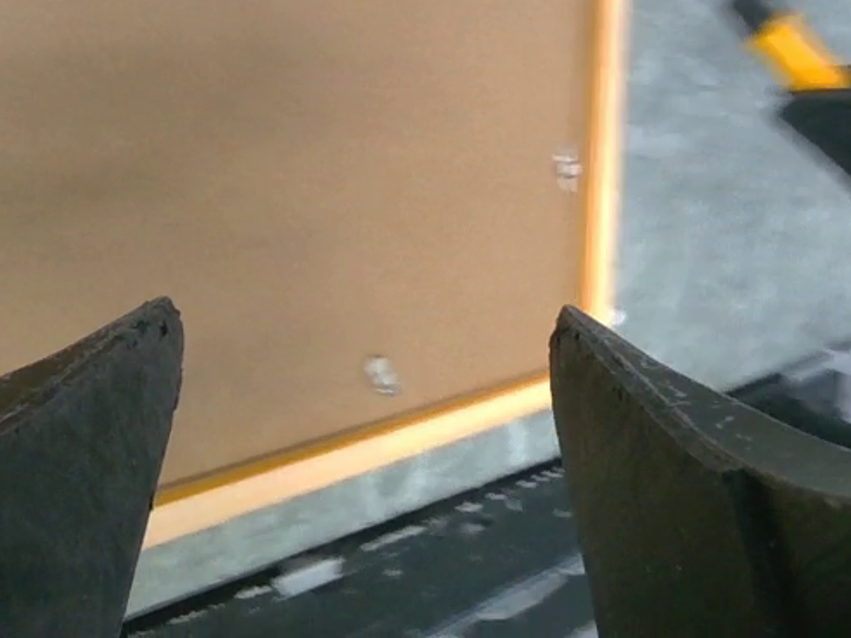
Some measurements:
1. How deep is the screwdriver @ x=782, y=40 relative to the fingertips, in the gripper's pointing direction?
Approx. 5.3 inches.
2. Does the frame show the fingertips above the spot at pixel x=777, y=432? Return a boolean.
True.
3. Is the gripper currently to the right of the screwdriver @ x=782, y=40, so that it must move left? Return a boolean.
False
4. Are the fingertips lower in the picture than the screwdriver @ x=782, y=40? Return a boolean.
True.
